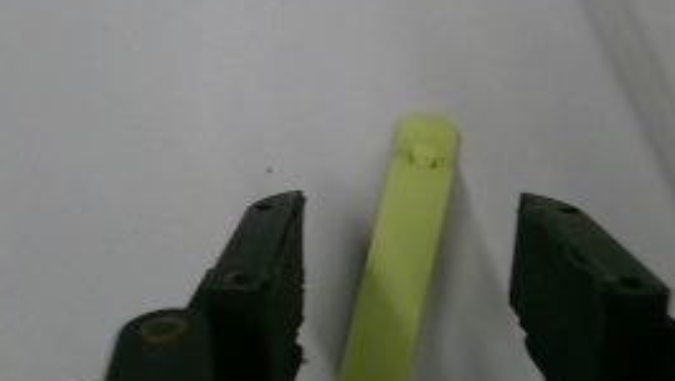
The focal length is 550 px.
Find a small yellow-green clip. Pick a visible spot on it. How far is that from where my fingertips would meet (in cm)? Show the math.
Where the fingertips would meet: pixel (398, 225), depth ~ 11.2 cm
Small yellow-green clip: pixel (379, 354), depth ~ 10.9 cm
Ahead = object depth - fingertip depth = 10.9 - 11.2 = -0.3 cm
Right of the fingertips ~ -0.4 cm
Down from the fingertips ~ 2.5 cm
Distance = sqrt(ahead**2 + right**2 + down**2) = sqrt((-0.3)**2 + (-0.4)**2 + 2.5**2) = 2.5 cm
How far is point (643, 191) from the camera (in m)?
0.121
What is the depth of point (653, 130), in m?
0.124
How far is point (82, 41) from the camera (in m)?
0.132
